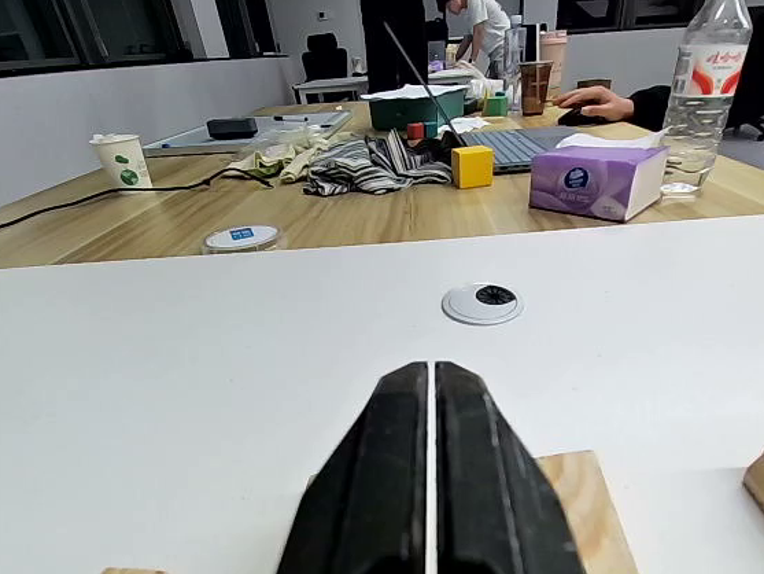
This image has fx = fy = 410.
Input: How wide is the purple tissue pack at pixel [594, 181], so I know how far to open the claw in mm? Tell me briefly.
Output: The purple tissue pack at pixel [594, 181] has a width of 72 mm.
